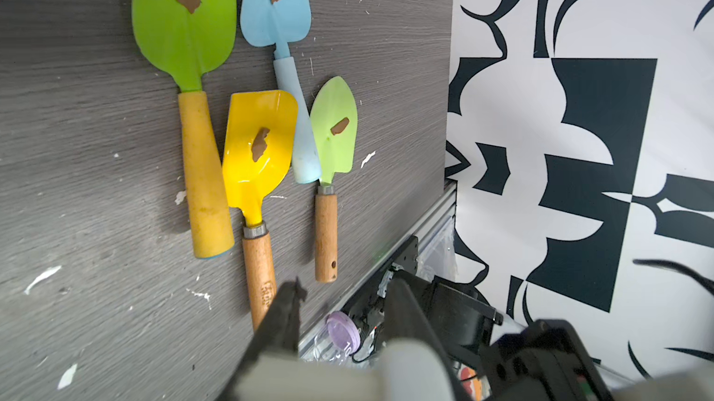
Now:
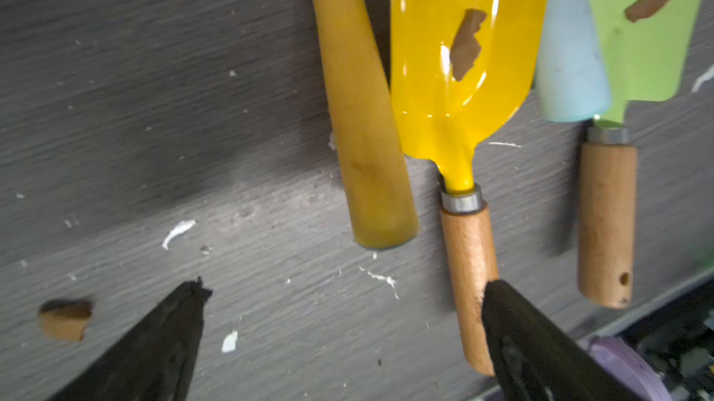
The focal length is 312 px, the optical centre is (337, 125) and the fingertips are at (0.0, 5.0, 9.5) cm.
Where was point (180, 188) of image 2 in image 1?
[54, 240]
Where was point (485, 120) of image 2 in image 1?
[268, 183]
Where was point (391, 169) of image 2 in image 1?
[221, 210]
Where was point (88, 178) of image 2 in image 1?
out of view
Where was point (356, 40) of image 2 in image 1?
[207, 143]
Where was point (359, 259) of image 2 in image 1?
[186, 283]
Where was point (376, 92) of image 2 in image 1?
[216, 169]
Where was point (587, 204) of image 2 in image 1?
[317, 227]
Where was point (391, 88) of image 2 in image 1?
[222, 167]
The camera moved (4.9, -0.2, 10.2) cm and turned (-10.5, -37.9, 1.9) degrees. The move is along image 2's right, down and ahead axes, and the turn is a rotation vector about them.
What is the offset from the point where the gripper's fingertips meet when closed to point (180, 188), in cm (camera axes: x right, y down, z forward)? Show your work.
In image 1: (54, 240)
Lens distortion: small
With the camera's turn undone = (54, 240) rotated by (10.5, 37.9, -1.9) degrees = (320, 160)
Shift in x = 320 − 180 = 140 px
Pixels from centre = 320 − 337 = -17 px
Depth = (focal length × move right − pixels from centre × move ahead) / shift = (312 × 4.9 − (-17) × 10.2) / 140 = (1528.8 − (-173.4)) / 140 = 1702.2 / 140 = 12.2 cm
Right of the camera = (x − centre x) × depth / focal length = (180 − 337) × 12.2 / 312 = -6.1 cm
Down from the camera = (y − centre y) × depth / focal length = (188 − 125) × 12.2 / 312 = 2.5 cm
From the fingertips = (right, down, depth) − fingertips = (-6.1, 2.5, 12.2) − (0.0, 5.0, 9.5) = (-6.1, -2.5, 2.7) cm
Between the fingers? no
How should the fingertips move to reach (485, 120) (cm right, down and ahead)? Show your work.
In image 1: (268, 183)
Lens distortion: small
With the camera's turn undone = (268, 183) rotated by (10.5, 37.9, -1.9) degrees = (486, 124)
Shift in y = 124 − 120 = 4 px, too small to triangulate
Depth by eye ≈ 13.7 cm
Right of the camera = (x − centre x) × depth / focal length = (485 − 337) × 13.7 / 312 = 6.5 cm
Down from the camera = (y − centre y) × depth / focal length = (120 − 125) × 13.7 / 312 = -0.2 cm
From the fingertips = (right, down, depth) − fingertips = (6.5, -0.2, 13.7) − (0.0, 5.0, 9.5) = (6.5, -5.2, 4.2) cm
Between the fingers? no
